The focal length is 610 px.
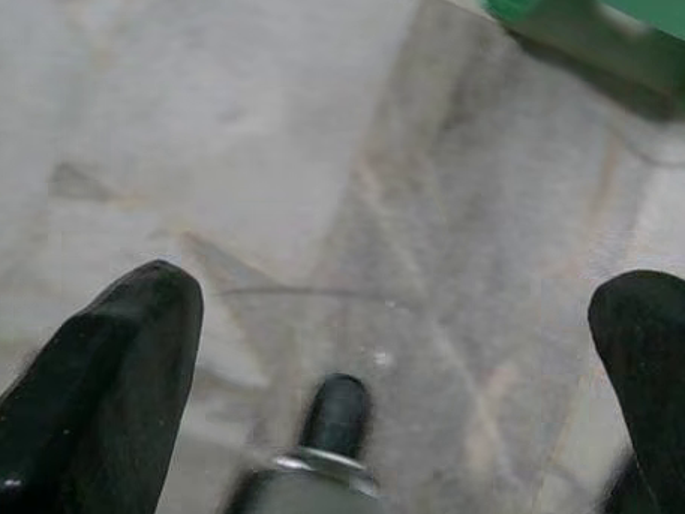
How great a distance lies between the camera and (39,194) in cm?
68.9

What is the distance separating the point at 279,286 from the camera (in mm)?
677

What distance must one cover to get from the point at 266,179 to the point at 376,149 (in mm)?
129

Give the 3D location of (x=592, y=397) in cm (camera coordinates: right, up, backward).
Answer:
(27.6, -15.5, -66.8)

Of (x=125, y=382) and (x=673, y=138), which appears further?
(x=673, y=138)

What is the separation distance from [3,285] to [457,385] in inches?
20.37

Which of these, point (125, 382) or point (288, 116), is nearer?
point (125, 382)

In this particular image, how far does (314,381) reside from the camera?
2.200 ft

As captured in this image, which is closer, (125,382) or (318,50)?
(125,382)

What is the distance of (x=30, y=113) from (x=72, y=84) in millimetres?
58

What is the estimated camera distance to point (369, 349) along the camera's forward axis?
67.2 cm

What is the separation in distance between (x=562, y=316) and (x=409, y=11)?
1.267ft

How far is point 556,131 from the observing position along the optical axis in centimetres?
68.3

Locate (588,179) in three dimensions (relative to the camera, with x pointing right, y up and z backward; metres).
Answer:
(0.277, 0.088, -0.680)

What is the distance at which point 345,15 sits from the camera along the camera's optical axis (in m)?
0.69

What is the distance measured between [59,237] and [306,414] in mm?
339

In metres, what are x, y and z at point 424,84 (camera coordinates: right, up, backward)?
(0.094, 0.195, -0.687)

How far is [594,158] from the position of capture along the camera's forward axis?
681 millimetres

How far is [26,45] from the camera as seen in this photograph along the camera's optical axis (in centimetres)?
70.2

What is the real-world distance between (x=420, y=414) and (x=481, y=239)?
0.20 m

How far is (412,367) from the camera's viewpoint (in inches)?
26.40
